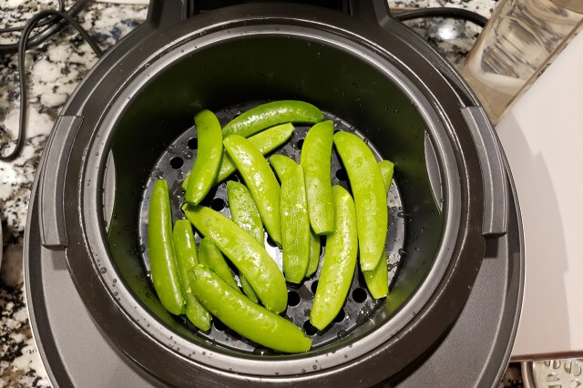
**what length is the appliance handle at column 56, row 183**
Maybe 7.4 cm.

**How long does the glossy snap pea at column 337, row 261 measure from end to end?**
Probably 8.4 cm.

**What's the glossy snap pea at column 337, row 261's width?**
Best guess: 1.9 cm.

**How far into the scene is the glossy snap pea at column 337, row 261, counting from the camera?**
41.7 cm.

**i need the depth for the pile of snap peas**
Maybe 42.2 cm.

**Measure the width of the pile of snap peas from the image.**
Best guess: 16.1 cm.

